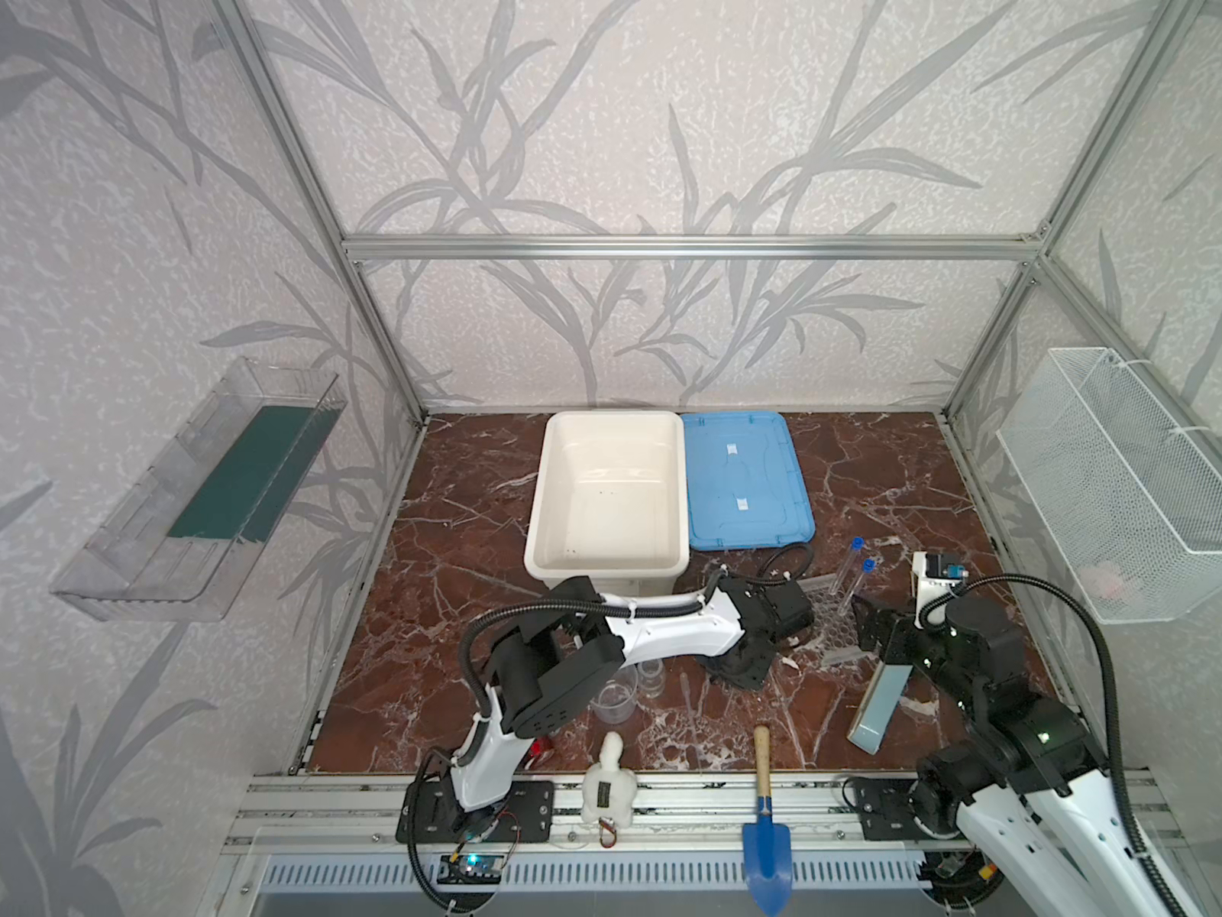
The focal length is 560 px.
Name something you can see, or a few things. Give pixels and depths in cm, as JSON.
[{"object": "white plastic figurine", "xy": [609, 789], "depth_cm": 73.7}, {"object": "blue plastic bin lid", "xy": [759, 499], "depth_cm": 108.0}]
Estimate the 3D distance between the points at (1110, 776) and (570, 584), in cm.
51.1
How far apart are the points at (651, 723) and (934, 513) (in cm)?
65.4
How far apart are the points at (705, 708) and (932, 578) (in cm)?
38.9
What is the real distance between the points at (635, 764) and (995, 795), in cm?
44.7
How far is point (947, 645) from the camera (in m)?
0.590
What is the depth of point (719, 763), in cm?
79.5
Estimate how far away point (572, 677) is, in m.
0.479
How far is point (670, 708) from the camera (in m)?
0.845
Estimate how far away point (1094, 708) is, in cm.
88.5
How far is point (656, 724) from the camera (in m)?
0.829
